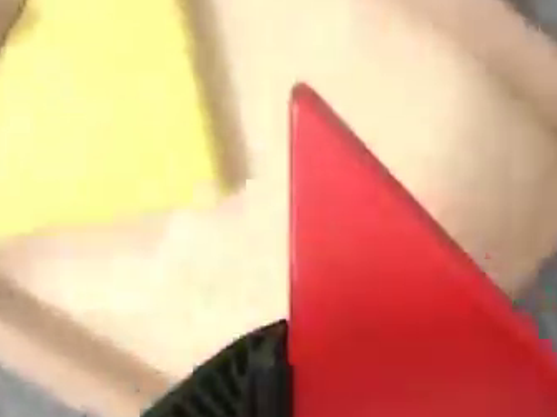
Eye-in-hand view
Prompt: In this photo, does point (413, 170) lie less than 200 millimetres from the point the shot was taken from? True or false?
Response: True.

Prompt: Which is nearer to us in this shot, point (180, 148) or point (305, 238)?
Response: Point (305, 238).

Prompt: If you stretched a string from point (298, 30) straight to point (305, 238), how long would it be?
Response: 62 millimetres.

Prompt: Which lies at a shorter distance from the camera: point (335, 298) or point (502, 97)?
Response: Point (335, 298).

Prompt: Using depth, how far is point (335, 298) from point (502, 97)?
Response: 69 millimetres.

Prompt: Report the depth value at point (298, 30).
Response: 154 millimetres.

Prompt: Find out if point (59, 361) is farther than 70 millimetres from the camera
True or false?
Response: True.

